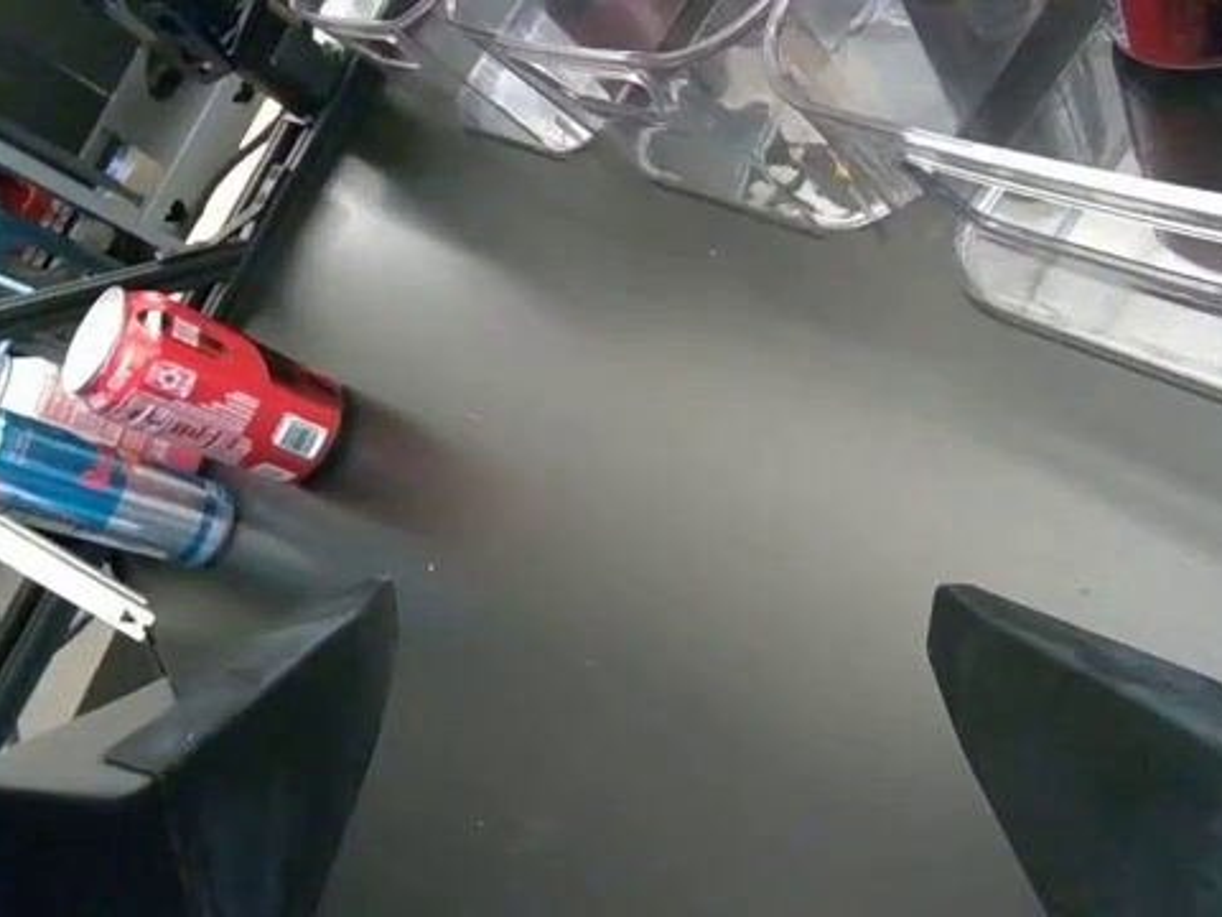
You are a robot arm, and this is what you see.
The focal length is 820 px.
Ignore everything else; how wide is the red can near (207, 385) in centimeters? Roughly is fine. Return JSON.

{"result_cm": 6}

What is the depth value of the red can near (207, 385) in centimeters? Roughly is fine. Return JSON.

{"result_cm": 39}

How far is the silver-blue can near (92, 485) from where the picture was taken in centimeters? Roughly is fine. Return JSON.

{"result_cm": 44}

